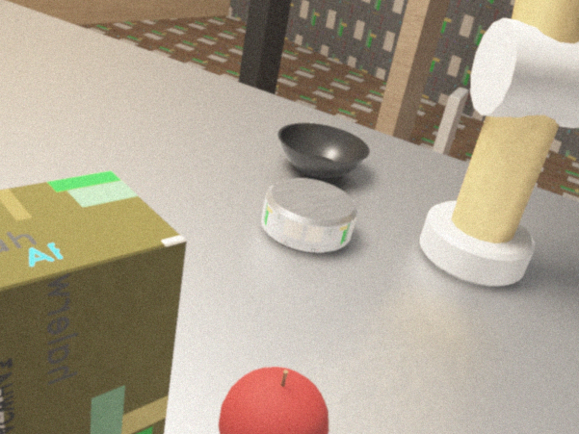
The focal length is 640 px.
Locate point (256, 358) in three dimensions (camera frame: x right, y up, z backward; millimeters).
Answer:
(-22, -97, -442)

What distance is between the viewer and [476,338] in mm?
505

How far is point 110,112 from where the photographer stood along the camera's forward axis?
75.9 centimetres

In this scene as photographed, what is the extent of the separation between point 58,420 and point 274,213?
1.092 feet

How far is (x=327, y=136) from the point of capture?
2.472ft

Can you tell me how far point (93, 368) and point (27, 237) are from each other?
5.7 cm

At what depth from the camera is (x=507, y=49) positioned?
495mm

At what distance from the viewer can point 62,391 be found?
24.4 centimetres

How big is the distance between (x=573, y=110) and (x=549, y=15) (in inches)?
2.99

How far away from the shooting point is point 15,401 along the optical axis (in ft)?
0.76

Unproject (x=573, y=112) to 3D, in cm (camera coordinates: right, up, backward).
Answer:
(22.6, 8.3, -50.6)

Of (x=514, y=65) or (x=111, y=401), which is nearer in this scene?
(x=111, y=401)

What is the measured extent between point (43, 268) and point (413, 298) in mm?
374

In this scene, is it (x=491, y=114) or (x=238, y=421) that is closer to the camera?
(x=238, y=421)

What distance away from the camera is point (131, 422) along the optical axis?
0.28m

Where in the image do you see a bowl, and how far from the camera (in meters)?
[323, 148], 0.752 meters

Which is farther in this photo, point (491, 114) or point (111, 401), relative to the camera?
point (491, 114)

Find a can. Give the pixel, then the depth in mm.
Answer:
(308, 216), 555 mm

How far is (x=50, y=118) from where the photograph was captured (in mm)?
714
